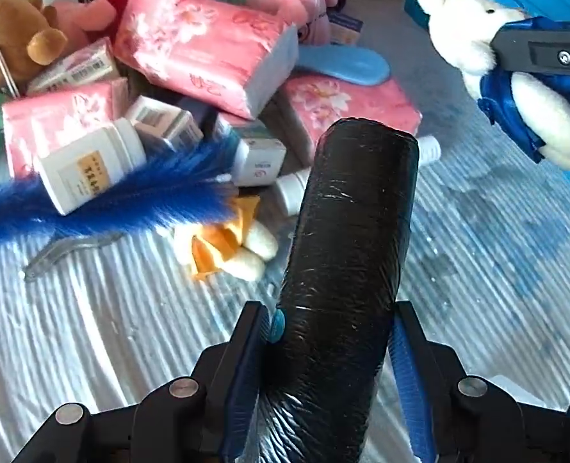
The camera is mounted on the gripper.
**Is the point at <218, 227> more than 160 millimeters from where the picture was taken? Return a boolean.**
True

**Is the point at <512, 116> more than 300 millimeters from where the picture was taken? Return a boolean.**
False

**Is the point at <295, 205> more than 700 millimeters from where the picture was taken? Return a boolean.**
False

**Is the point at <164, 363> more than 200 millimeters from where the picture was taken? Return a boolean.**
True

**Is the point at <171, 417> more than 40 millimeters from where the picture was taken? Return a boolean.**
True

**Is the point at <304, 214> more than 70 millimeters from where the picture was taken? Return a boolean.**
True

